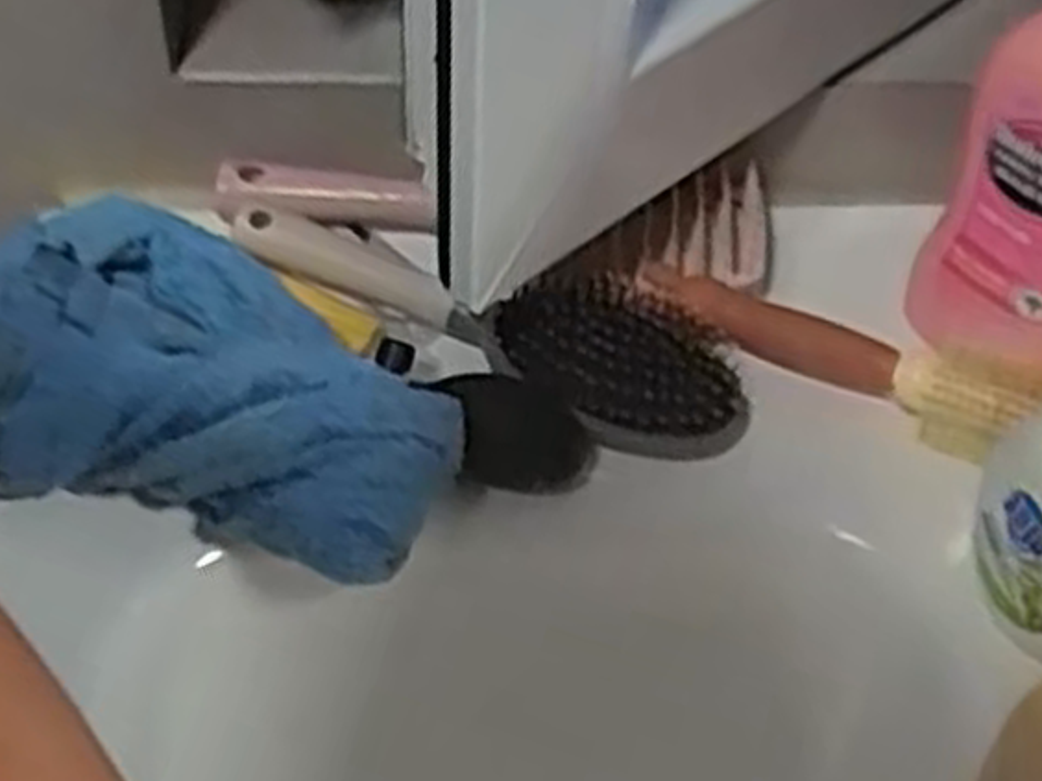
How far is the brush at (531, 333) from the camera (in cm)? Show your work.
Edge pixels: (245, 204), (715, 456)
Actual size parallel to the image plane ≈ 22.7 cm
Size in the image = sqrt((715 - 245)^2 + (456 - 204)^2) = 533 px
Focal length ≈ 1470 px
Distance from the camera = focal length * actual size / size in the image = 1470 * 22.7 / 533 = 62.6 cm
